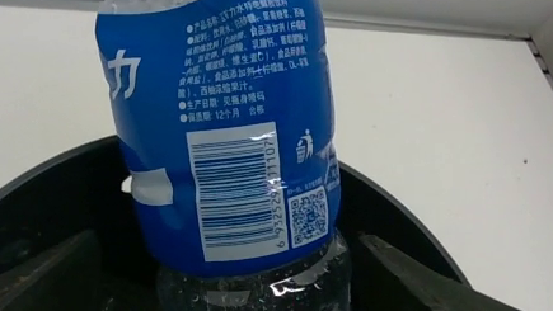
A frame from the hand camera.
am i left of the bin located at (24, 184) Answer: no
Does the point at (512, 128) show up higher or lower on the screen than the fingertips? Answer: higher
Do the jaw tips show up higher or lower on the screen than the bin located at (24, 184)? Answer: lower
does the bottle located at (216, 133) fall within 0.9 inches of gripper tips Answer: no
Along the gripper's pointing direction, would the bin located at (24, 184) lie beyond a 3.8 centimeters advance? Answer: no
